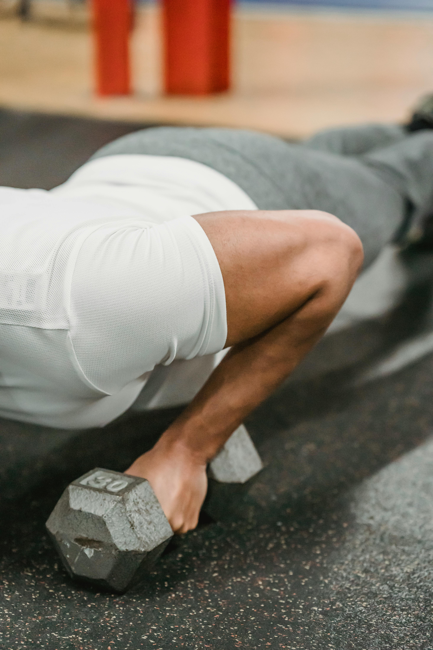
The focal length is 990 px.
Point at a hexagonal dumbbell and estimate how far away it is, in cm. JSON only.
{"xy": [128, 518], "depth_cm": 119.6}
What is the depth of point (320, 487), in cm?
147.8
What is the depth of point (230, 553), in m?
1.317
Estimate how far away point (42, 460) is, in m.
1.513
